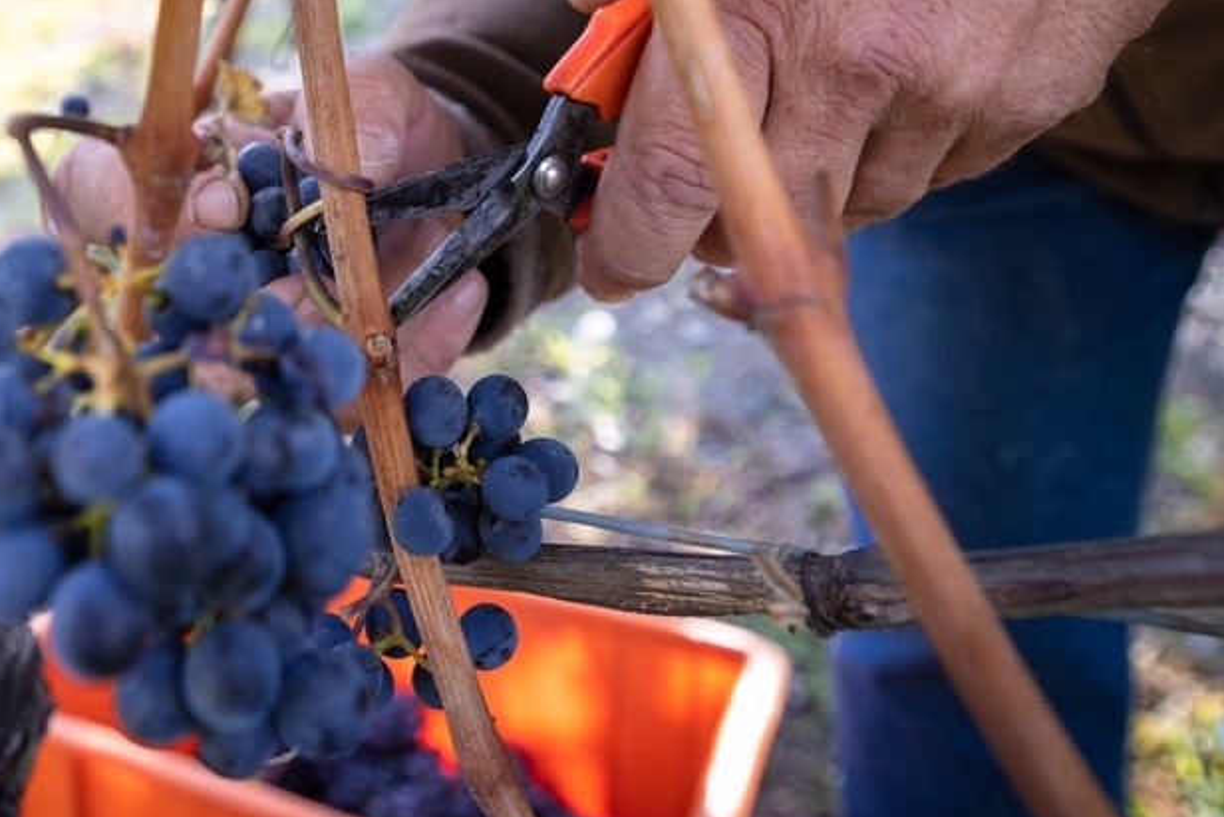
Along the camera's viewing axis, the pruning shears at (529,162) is 40.6 centimeters out.
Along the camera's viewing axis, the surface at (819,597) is 32.4 centimeters out.
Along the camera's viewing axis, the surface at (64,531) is 26.6 centimeters out.
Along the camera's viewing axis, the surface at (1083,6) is 40.6 centimeters out.
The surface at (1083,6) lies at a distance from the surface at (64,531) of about 26.7 centimeters.
